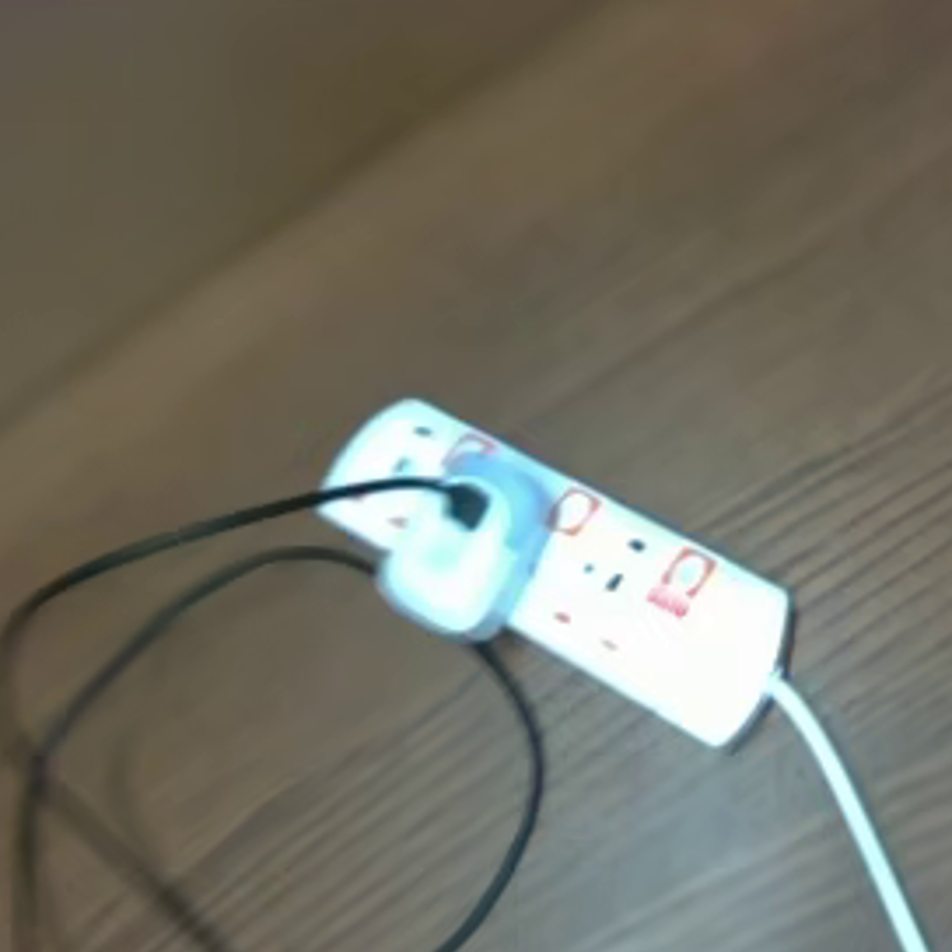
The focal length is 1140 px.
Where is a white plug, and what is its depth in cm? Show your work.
Position in the image: (456, 572)
Edge pixels: (426, 623), (516, 465)
Span in pixels = sqrt((516 - 426)**2 + (623 - 465)**2) = 182 px
True span ~ 7.0 cm
Depth = focal length * true span / span in pixels = 1140 * 7.0 / 182 = 43.8 cm
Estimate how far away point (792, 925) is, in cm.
42.7
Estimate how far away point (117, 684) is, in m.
0.54
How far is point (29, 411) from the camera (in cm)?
59.3
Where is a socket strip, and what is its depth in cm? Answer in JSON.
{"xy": [642, 603], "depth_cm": 44.6}
